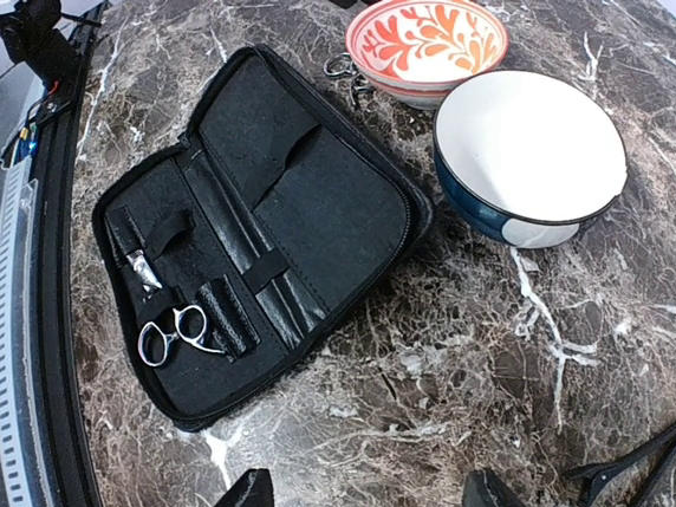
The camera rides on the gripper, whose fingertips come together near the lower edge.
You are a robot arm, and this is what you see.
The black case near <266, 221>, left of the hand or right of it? Left, no doubt.
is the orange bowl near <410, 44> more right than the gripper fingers Yes.
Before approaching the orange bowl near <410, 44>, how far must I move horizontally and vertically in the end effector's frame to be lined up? It's 34 millimeters right and 139 millimeters up.
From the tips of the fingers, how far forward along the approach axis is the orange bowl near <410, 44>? 282 millimeters from the fingertips.
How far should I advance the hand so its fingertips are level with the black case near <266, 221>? 187 millimeters from the fingertips.
